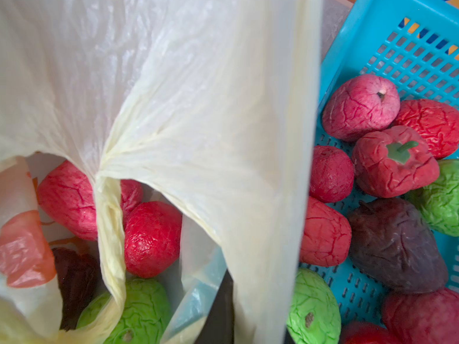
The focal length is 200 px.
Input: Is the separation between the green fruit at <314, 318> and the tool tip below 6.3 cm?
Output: No.
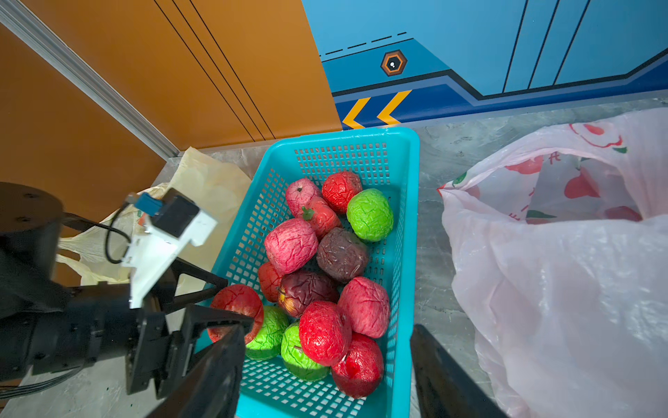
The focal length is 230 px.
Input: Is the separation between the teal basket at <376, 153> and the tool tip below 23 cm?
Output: No.
